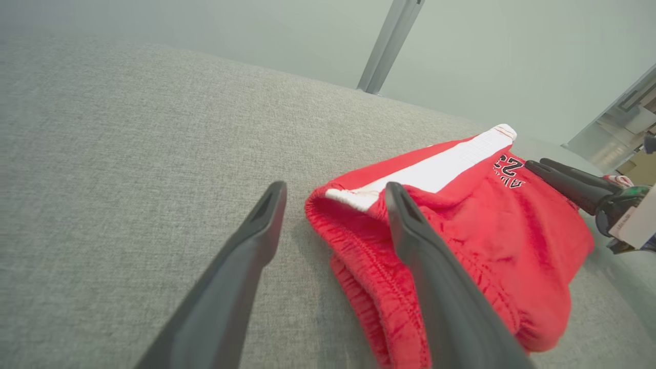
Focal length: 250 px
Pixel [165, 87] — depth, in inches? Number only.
8.5
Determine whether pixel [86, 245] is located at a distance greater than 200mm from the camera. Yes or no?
No.
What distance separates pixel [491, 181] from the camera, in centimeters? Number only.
25.0
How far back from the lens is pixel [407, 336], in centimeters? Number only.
10.6
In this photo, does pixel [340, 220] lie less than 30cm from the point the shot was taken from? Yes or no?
Yes.
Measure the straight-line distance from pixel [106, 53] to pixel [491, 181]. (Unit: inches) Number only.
15.8
